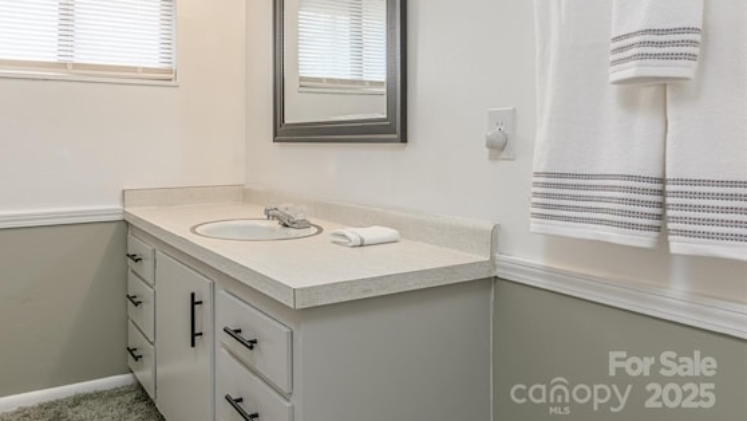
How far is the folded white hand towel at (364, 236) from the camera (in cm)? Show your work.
Opposite edges: (330, 239), (400, 233)
True span ≈ 20.0 cm
Apparent span = √((400 − 330)² + (239 − 233)²) = 70 px
Focal length ≈ 550 px
Distance from the camera = focal length × true span ÷ apparent span = 550 × 20.0 ÷ 70 = 157.1 cm
